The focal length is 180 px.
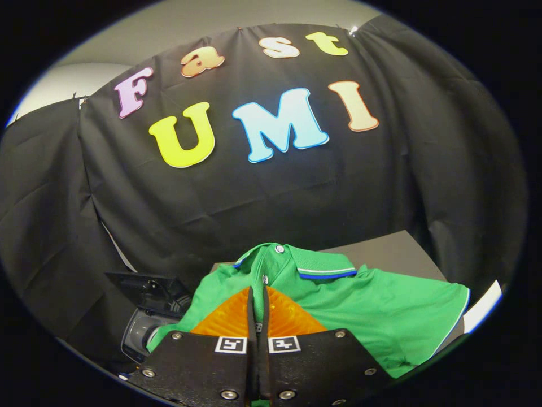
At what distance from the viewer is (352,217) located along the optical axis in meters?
0.798

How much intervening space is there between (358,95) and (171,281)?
988mm

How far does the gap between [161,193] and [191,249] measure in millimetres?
359

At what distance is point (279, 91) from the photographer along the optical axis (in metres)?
0.648

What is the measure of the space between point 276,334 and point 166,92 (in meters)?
1.050

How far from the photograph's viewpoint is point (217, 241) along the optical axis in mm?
860

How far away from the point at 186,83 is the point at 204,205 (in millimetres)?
710

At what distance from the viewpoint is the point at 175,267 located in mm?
847

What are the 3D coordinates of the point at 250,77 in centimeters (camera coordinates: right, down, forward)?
(-8.1, -64.3, 63.5)

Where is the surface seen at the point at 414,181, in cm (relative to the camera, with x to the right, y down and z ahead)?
(65.6, -12.2, 65.0)

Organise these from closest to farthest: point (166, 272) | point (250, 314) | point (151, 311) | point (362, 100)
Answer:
1. point (250, 314)
2. point (151, 311)
3. point (362, 100)
4. point (166, 272)

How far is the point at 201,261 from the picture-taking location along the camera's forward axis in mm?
871

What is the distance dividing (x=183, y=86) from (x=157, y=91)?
0.486 feet

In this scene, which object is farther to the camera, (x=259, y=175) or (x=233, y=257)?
(x=233, y=257)

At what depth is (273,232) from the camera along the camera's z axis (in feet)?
2.793

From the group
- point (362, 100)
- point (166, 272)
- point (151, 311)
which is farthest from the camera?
point (166, 272)

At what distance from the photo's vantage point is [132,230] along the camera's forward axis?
0.752 metres

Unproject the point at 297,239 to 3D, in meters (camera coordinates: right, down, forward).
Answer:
(0.125, 0.194, 0.855)

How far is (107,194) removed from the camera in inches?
26.47

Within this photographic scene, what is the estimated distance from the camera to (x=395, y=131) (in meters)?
0.630

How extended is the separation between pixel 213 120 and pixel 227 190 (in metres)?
0.375

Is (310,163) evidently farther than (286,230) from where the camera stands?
No

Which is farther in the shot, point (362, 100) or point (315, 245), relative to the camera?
point (315, 245)
